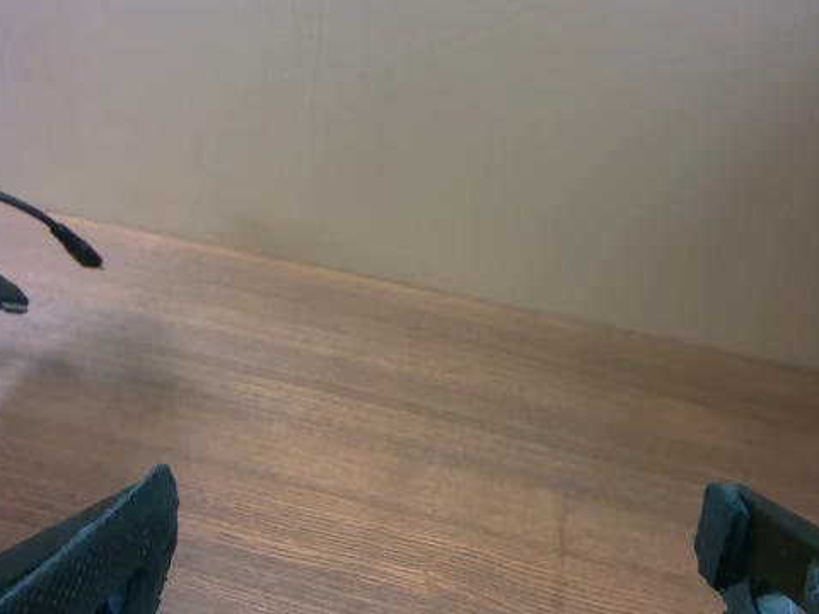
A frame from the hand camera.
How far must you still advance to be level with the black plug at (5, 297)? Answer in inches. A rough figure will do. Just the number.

12

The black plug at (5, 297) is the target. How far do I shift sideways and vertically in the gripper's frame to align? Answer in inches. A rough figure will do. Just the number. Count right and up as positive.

[-13, -4]

